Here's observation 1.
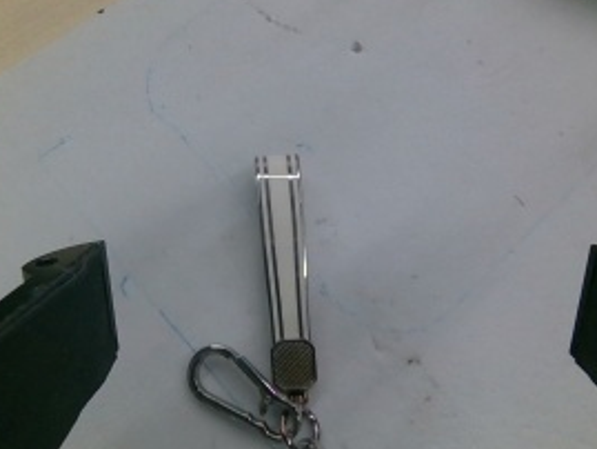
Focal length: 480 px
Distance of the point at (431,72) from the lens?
228 mm
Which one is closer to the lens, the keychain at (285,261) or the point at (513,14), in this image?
The keychain at (285,261)
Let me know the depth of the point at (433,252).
200 mm
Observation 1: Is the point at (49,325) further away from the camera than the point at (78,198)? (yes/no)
No
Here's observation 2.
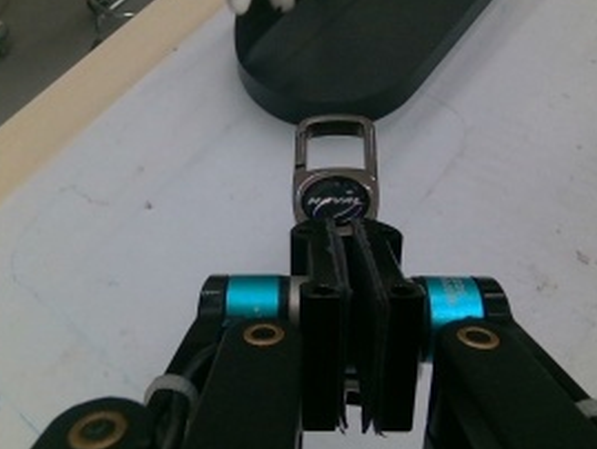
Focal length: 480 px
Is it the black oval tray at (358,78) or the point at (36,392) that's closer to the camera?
The point at (36,392)
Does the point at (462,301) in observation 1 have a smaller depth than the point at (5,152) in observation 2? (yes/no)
Yes
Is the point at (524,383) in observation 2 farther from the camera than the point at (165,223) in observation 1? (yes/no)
No
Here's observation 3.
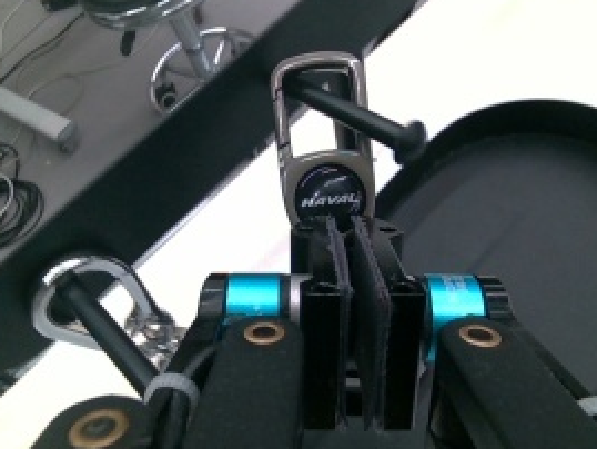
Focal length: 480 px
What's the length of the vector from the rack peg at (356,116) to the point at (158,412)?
56 mm
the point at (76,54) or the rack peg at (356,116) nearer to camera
The rack peg at (356,116)
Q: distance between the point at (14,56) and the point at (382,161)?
1785 mm
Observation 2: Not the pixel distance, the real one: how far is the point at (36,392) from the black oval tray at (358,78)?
305 mm
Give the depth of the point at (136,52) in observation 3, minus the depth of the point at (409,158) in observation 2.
1193 mm
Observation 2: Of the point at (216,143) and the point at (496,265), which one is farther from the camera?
The point at (216,143)
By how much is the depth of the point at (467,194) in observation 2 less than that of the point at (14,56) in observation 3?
1348 mm
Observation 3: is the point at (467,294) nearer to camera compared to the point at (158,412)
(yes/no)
No
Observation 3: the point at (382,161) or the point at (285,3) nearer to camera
The point at (382,161)
